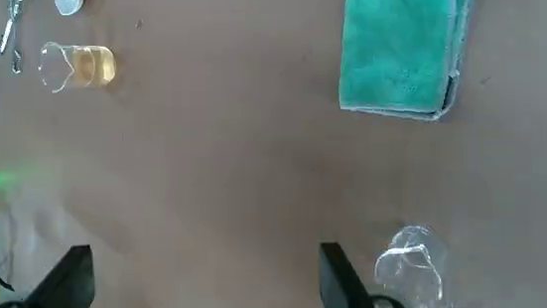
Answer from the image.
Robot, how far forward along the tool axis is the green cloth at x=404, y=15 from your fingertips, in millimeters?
I'd say 243 millimeters.
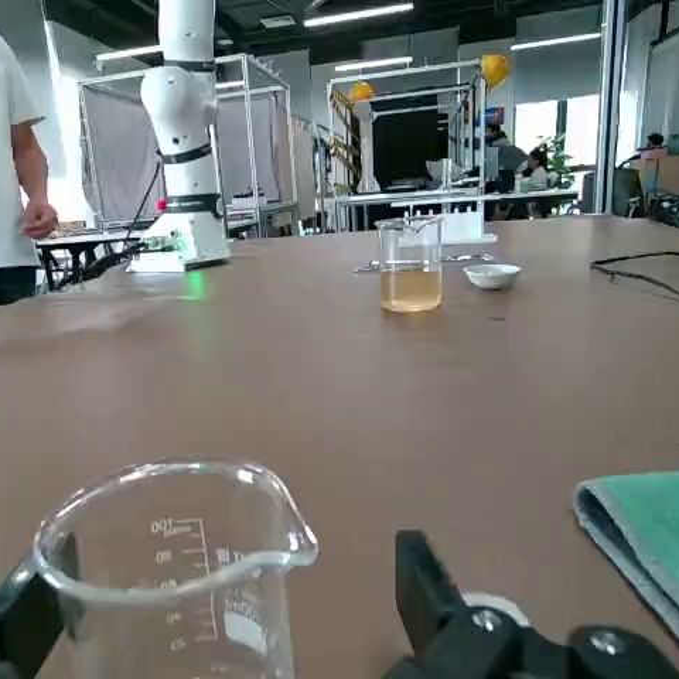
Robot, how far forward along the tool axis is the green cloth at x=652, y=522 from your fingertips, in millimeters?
I'd say 45 millimeters.
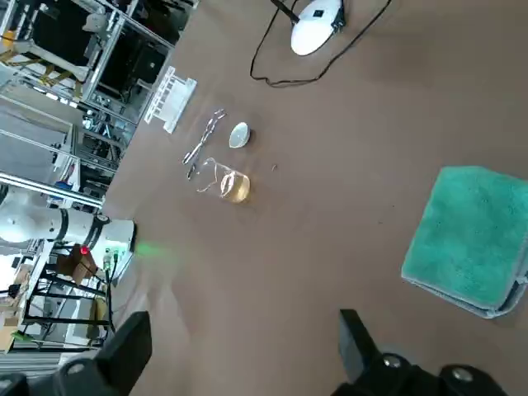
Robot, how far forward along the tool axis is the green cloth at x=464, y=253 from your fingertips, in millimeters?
I'd say 187 millimeters.
